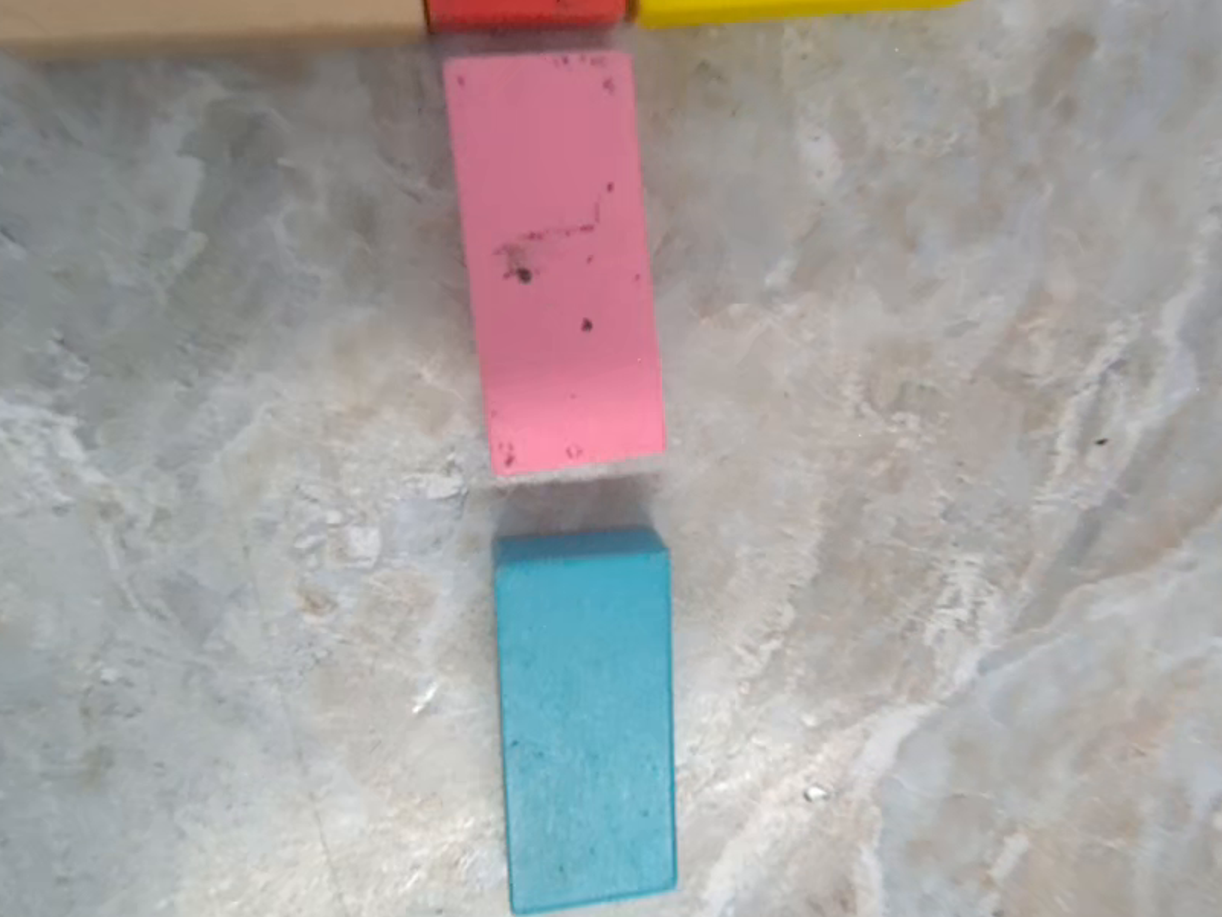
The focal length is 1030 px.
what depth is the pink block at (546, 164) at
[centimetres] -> 15.8 centimetres
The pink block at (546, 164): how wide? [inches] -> 1.1 inches
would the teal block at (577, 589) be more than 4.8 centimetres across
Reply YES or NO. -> NO
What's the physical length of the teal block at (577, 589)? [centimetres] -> 6.1 centimetres
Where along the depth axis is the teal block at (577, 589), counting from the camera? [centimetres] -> 17.0 centimetres
